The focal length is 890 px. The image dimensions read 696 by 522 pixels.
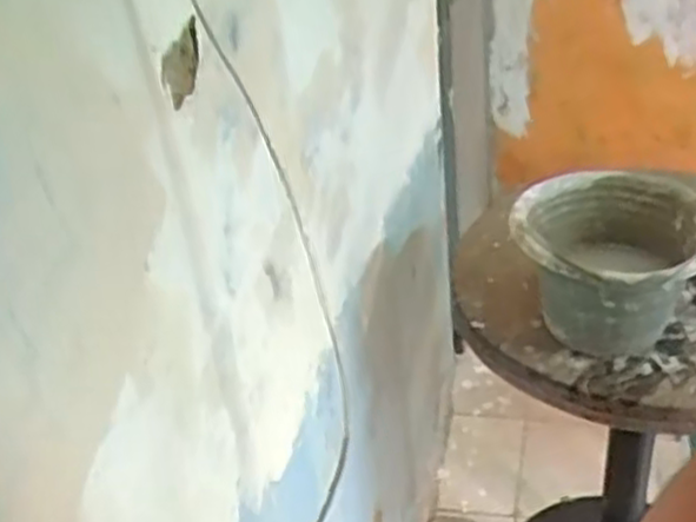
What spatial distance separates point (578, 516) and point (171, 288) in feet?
4.675

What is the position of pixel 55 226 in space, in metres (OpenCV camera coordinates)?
(-0.171, -0.019, 0.540)

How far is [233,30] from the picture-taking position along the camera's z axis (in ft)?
2.557

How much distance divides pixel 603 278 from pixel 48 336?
665 millimetres

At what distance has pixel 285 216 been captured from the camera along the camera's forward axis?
0.947 metres

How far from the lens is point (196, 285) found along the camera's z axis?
0.734 metres

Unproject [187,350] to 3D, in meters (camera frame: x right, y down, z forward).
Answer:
(-0.127, 0.072, 0.720)

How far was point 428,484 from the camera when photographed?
6.439 feet

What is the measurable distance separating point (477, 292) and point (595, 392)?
252 millimetres

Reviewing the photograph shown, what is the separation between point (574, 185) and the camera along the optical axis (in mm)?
1159

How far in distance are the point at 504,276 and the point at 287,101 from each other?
0.476 metres

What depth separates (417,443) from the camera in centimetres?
198.1

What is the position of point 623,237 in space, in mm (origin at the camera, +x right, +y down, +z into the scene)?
(374, -32, 1197)

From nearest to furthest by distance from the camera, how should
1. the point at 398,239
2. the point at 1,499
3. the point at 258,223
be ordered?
the point at 1,499
the point at 258,223
the point at 398,239

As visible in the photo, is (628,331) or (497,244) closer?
(628,331)

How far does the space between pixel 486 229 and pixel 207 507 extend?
78.6 cm

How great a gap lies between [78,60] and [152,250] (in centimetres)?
14.6

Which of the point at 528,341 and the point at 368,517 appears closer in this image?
the point at 528,341

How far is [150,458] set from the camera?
2.179 ft

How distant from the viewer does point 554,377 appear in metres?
1.113

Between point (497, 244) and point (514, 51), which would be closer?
point (497, 244)

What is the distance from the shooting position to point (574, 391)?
1.100 metres

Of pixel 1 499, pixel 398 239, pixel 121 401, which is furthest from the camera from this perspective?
pixel 398 239
